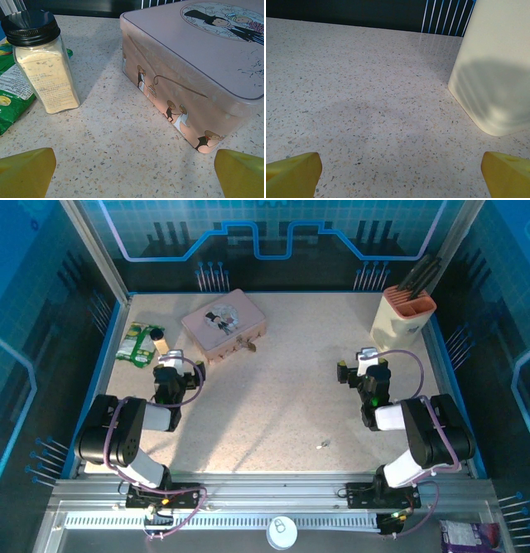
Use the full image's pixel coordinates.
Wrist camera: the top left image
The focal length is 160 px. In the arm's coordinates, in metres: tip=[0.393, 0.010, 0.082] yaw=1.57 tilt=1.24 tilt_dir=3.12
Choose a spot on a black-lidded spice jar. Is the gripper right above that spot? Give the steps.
Black-lidded spice jar: at (43, 70)
Where the gripper would land: (129, 191)
Gap right in the picture: about -0.086 m
Gap up in the picture: about 0.082 m
Picture right, in the arm's axes = (cos(yaw), sin(yaw)) = (cos(1.57), sin(1.57)) = (0.001, 1.000)
Picture up, in the arm's axes = (-sin(yaw), cos(yaw)) = (-1.000, 0.001)
Move = gap right * picture right + gap up * picture up = -0.086 * (0.001, 1.000) + 0.082 * (-1.000, 0.001) = (-0.082, -0.086) m
Target = tip + move = (0.393, 0.010) + (-0.082, -0.086) = (0.311, -0.076) m
Distance to move = sqrt((-0.082)^2 + (-0.086)^2) = 0.119 m
Lined up (within 0.02 m)? 0.119 >= 0.02, so no
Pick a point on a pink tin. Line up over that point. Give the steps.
Pink tin: at (193, 62)
Where the gripper would land: (129, 191)
Gap right in the picture: about 0.050 m
Gap up in the picture: about 0.078 m
Picture right, in the arm's axes = (cos(yaw), sin(yaw)) = (cos(1.57), sin(1.57)) = (0.001, 1.000)
Picture up, in the arm's axes = (-sin(yaw), cos(yaw)) = (-1.000, 0.001)
Move = gap right * picture right + gap up * picture up = 0.050 * (0.001, 1.000) + 0.078 * (-1.000, 0.001) = (-0.078, 0.050) m
Target = tip + move = (0.393, 0.010) + (-0.078, 0.050) = (0.315, 0.060) m
Distance to move = sqrt((-0.078)^2 + 0.050^2) = 0.093 m
Already lined up (within 0.02 m)? 0.093 >= 0.02, so no
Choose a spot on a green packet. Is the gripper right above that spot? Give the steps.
Green packet: at (10, 97)
Where the gripper would land: (129, 191)
Gap right in the picture: about -0.144 m
Gap up in the picture: about 0.089 m
Picture right, in the arm's axes = (cos(yaw), sin(yaw)) = (cos(1.57), sin(1.57)) = (0.001, 1.000)
Picture up, in the arm's axes = (-sin(yaw), cos(yaw)) = (-1.000, 0.001)
Move = gap right * picture right + gap up * picture up = -0.144 * (0.001, 1.000) + 0.089 * (-1.000, 0.001) = (-0.089, -0.144) m
Target = tip + move = (0.393, 0.010) + (-0.089, -0.144) = (0.304, -0.134) m
Distance to move = sqrt((-0.089)^2 + (-0.144)^2) = 0.169 m
Lined up (within 0.02 m)? 0.169 >= 0.02, so no
